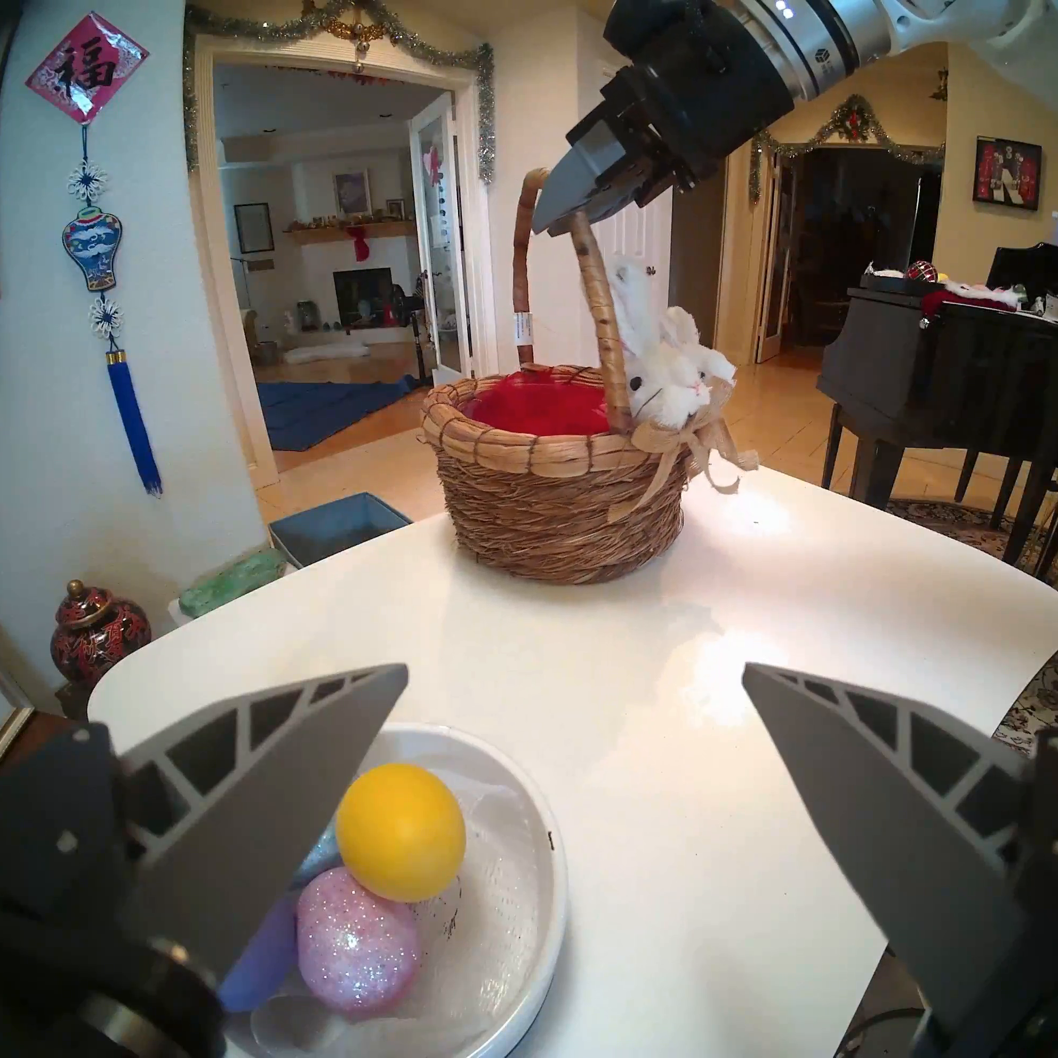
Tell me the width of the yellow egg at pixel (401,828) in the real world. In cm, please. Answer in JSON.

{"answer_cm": 3.9}

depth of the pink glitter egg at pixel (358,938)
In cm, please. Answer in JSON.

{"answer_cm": 13.9}

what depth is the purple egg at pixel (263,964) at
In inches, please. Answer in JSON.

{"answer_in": 4.7}

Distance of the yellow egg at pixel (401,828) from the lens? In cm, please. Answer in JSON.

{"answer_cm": 15.0}

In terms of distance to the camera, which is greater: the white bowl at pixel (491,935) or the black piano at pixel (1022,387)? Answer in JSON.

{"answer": "black piano"}

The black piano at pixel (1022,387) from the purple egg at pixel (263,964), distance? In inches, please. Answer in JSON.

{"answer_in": 53.3}

